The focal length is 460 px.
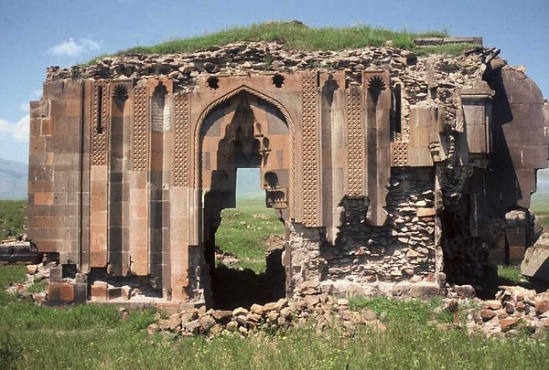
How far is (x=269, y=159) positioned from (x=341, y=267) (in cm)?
244

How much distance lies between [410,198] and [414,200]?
7 cm

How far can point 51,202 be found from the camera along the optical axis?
8.98m

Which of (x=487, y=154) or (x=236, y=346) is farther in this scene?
(x=487, y=154)

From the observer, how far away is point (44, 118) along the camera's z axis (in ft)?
29.8

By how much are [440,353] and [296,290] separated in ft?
11.7

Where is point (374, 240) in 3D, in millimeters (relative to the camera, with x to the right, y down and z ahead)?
(1861, 1037, 8461)

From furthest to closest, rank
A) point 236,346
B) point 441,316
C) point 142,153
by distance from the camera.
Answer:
point 142,153
point 441,316
point 236,346

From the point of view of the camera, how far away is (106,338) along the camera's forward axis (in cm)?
698

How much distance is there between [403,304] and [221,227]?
17066 millimetres

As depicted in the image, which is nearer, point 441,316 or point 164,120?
point 441,316

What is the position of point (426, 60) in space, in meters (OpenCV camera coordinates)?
(2.93, -2.39, 8.75)

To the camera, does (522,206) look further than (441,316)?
Yes

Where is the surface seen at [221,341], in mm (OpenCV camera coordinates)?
(-733, 2179, 6344)

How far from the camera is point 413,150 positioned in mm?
8305

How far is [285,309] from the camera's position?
749 cm

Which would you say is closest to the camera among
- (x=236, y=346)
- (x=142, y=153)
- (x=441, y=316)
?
(x=236, y=346)

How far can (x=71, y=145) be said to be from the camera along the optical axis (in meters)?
8.96

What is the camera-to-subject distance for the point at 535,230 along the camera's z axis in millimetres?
17266

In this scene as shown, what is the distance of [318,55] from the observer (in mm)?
8836

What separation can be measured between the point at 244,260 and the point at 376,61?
351 inches

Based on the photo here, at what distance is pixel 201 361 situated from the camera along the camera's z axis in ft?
17.7

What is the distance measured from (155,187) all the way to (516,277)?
406 inches
